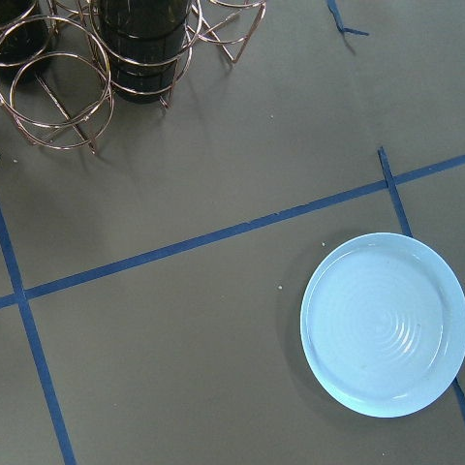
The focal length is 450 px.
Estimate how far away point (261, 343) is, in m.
0.451
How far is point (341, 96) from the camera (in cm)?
48.6
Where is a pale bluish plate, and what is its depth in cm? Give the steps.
Location: (386, 315)
Edges: (384, 232), (384, 417)
Size in the image = 417 - 232 = 185 px
Real size: about 18.7 cm
Depth = focal length * real size / size in the image = 450 * 18.7 / 185 = 45.5 cm
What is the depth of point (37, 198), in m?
0.431
